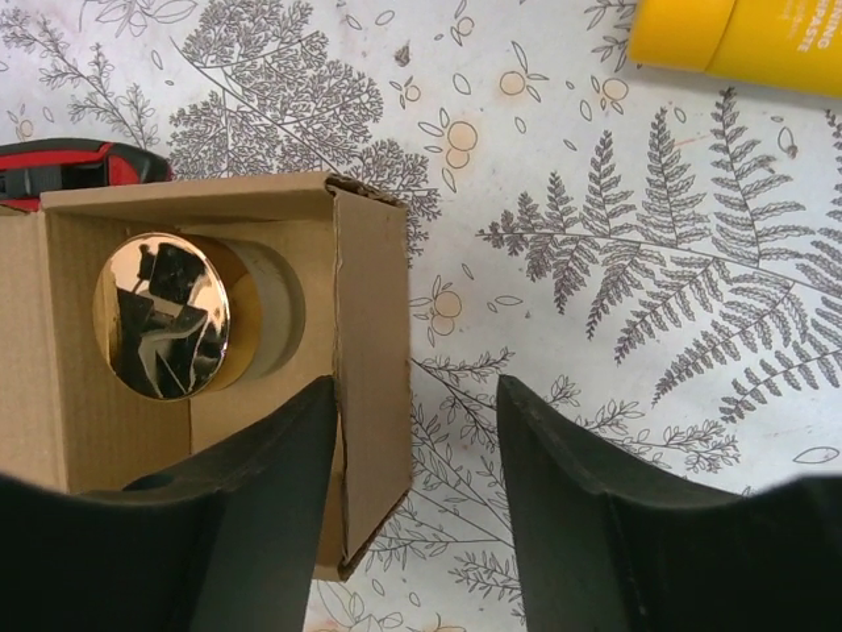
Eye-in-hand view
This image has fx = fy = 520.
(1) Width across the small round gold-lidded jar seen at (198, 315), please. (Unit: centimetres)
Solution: 4.8 cm
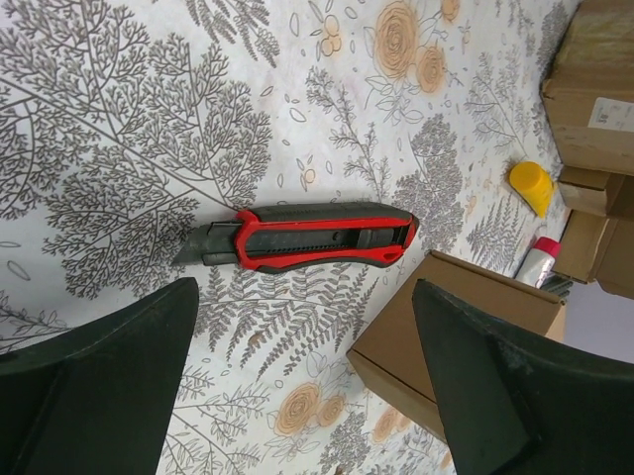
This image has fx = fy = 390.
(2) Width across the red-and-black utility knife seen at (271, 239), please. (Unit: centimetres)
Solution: 3.1 cm
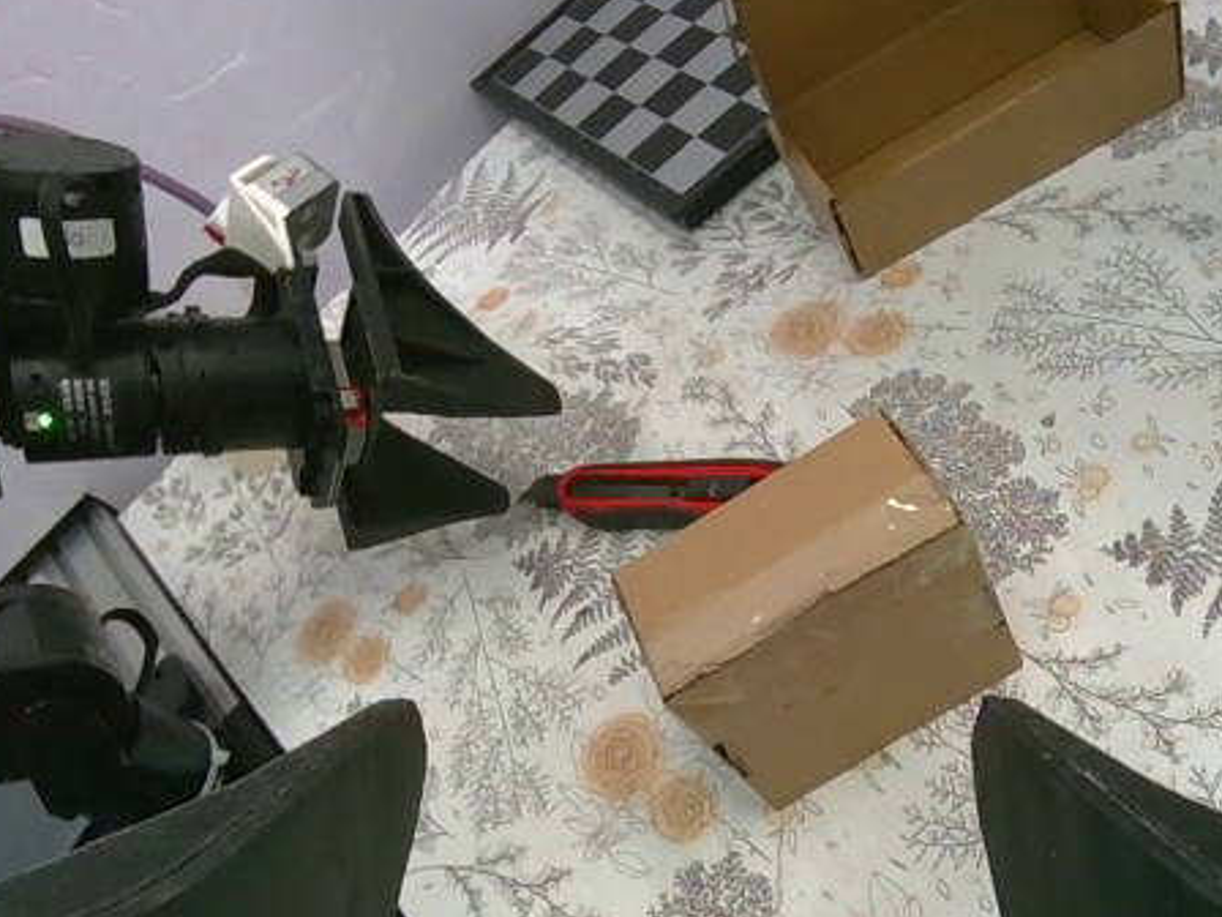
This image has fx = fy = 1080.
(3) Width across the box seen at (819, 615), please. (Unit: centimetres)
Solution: 10.8 cm
